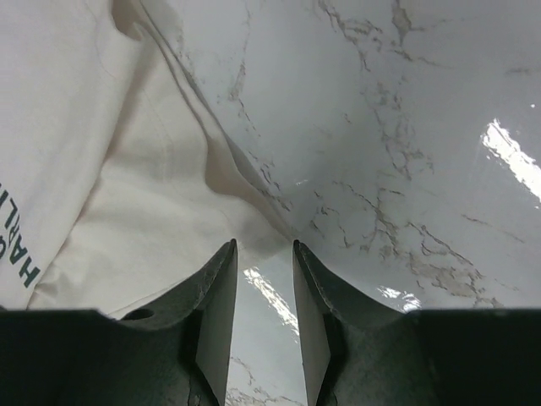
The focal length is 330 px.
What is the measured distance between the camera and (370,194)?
131mm

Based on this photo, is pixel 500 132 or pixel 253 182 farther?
pixel 253 182

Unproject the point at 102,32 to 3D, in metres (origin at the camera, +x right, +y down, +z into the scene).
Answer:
(-0.083, -0.085, 0.163)

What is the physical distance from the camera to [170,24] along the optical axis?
14.6cm

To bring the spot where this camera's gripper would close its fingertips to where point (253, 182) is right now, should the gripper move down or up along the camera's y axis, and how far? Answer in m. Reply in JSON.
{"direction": "up", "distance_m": 0.031}

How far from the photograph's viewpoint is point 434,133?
0.377 feet

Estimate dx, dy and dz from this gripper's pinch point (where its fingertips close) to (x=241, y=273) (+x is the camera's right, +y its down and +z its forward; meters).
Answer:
(-0.012, 0.015, 0.023)

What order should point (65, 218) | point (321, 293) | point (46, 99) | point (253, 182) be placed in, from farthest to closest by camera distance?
point (65, 218), point (46, 99), point (253, 182), point (321, 293)

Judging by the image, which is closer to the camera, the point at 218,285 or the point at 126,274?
the point at 218,285

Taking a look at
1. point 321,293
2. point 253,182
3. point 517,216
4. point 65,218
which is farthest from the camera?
point 65,218

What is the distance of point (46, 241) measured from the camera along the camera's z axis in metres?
0.23

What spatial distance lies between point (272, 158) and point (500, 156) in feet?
0.27

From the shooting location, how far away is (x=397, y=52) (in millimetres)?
112

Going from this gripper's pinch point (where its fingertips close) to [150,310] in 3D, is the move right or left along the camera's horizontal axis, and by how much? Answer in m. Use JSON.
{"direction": "left", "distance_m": 0.026}

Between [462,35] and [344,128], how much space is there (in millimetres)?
47

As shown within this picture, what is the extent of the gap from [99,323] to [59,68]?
198mm

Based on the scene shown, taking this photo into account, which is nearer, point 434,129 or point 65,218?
point 434,129

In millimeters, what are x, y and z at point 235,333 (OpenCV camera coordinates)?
(-19, 74, 187)

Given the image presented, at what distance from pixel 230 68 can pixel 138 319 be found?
10.9cm

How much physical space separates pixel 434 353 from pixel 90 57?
0.20 metres

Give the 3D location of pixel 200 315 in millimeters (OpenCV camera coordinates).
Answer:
(-15, 25, 73)

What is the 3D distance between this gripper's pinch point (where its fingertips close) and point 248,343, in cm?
6.9

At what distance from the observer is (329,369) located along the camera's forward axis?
65 mm

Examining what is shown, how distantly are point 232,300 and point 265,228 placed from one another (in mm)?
40

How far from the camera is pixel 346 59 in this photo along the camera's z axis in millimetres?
120

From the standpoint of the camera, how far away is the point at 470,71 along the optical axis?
10.5 centimetres

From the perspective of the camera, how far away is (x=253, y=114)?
0.14m
